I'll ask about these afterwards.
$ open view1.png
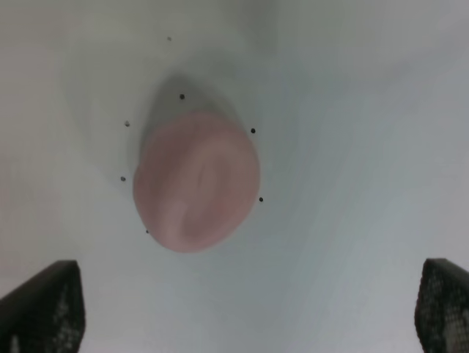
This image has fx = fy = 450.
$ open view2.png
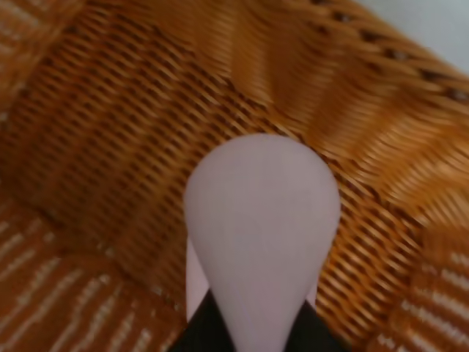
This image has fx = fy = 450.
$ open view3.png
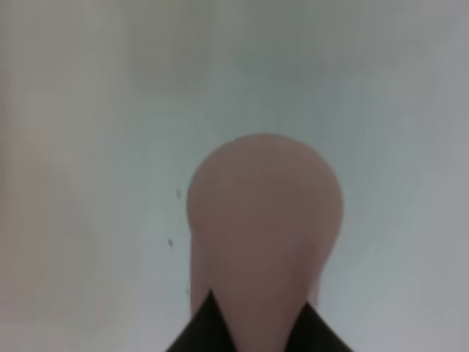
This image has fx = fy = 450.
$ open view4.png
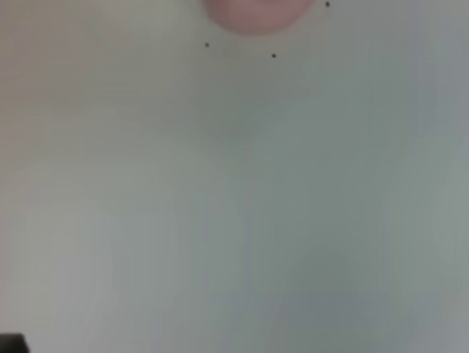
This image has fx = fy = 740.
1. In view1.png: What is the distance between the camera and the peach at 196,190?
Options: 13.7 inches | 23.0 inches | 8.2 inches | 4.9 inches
8.2 inches
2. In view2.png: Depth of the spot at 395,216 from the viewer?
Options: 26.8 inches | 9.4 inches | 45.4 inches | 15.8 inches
9.4 inches
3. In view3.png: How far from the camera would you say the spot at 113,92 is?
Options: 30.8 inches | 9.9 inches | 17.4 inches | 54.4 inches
9.9 inches
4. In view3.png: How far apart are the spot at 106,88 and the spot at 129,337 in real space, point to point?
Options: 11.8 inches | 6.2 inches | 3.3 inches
6.2 inches
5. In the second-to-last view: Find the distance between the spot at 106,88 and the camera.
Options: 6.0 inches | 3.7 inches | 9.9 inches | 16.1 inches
9.9 inches
